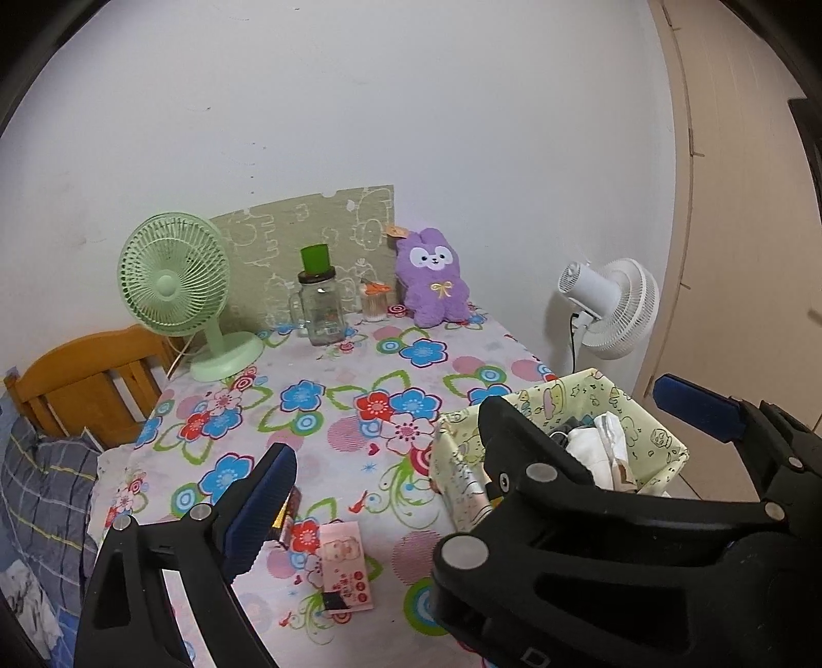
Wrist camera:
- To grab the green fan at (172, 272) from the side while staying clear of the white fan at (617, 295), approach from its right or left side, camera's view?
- Left
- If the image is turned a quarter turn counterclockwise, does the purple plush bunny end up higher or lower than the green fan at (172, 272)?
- Higher
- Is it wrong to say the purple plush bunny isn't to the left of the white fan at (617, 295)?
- Yes
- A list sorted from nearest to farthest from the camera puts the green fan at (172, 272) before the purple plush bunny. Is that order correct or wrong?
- Correct
